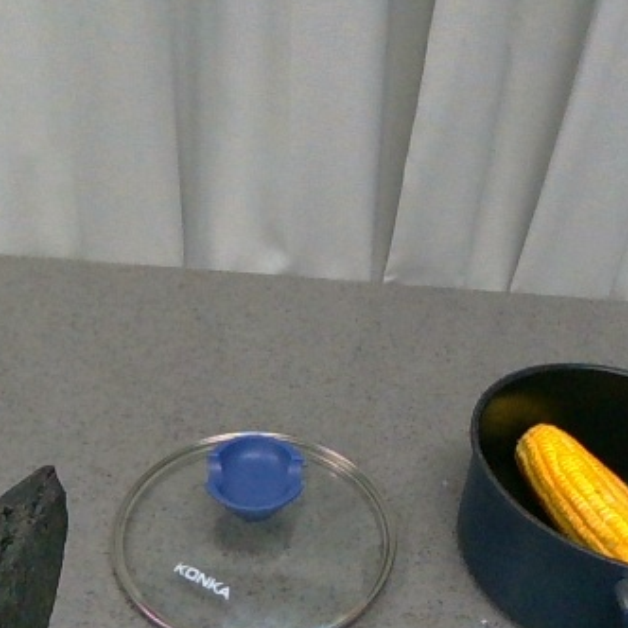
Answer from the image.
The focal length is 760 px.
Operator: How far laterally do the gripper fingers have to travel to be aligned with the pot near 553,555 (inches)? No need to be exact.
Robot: right: 4
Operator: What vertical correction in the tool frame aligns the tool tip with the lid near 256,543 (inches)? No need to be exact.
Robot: down: 10
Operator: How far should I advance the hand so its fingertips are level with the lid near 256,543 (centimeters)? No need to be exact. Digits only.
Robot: 26
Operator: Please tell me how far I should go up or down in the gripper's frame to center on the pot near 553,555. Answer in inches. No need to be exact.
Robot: down: 8
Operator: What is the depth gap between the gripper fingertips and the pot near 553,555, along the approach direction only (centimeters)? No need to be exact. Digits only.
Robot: 19
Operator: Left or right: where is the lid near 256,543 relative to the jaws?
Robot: left
